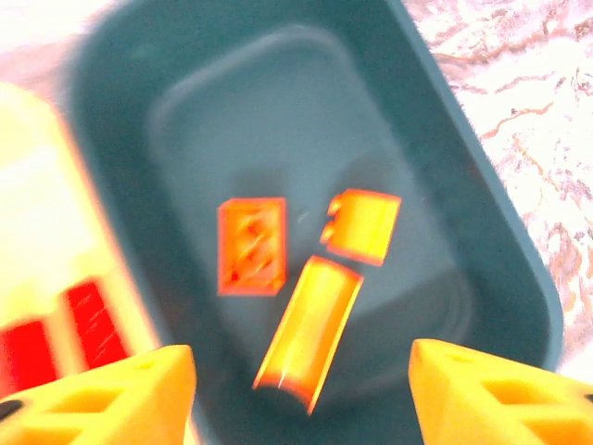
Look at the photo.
How far do you reckon point (x=447, y=187) is from point (x=231, y=166) in metres? A rough figure will do. Leave out the unit. 0.13
How far do you reckon point (x=200, y=19) is from point (x=267, y=172) in metres? A rough figure will do. Leave out the unit. 0.09
How far do you reckon point (x=31, y=143) is from point (x=460, y=146) in metres? A rough figure will do. Leave out the unit. 0.25
For this image, determine the depth of point (x=157, y=392). In metres, please. A rough figure will do. Leave out the unit. 0.07
Which has the lower depth value, point (x=31, y=143) or point (x=200, y=19)? point (x=200, y=19)
